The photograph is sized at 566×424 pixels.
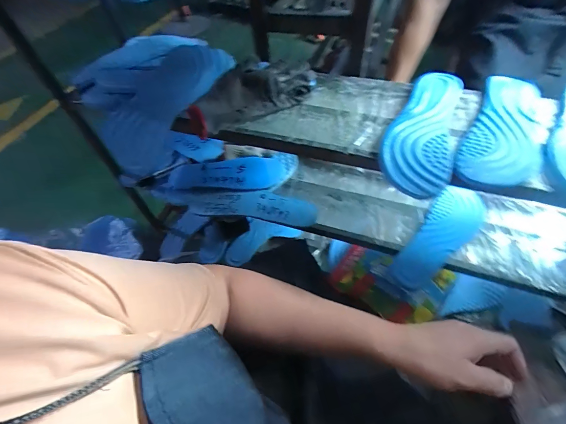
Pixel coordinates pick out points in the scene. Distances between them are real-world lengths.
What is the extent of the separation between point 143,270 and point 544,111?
0.54 m

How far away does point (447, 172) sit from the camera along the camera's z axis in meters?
0.33

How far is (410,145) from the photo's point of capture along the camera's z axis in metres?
0.36

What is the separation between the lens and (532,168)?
0.33 m

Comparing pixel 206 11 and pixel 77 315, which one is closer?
pixel 77 315

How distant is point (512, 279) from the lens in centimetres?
45.5

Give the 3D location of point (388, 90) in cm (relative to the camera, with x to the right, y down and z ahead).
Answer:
(16.8, -19.5, 45.3)

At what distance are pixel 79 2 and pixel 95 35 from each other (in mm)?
75

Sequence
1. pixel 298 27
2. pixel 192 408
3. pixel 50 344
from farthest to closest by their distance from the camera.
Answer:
pixel 298 27 → pixel 192 408 → pixel 50 344

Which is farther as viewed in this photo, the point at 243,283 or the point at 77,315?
the point at 243,283

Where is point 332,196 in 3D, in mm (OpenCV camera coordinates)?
(101, -32, 571)

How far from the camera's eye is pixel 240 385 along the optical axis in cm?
23.8

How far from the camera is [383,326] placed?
1.025 feet

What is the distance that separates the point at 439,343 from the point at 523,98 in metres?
0.36

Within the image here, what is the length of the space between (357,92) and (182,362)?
438 millimetres

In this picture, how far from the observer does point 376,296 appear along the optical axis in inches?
21.96

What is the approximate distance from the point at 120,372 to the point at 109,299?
2.08 inches

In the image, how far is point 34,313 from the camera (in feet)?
0.53

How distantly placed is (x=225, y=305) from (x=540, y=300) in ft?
2.13

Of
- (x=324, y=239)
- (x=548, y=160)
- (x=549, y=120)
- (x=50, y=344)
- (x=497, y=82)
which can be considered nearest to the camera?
(x=50, y=344)

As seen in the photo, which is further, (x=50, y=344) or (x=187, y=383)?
(x=187, y=383)

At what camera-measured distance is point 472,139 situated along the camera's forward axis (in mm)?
369

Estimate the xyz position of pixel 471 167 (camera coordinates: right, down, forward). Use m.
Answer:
(0.224, -0.053, 0.336)
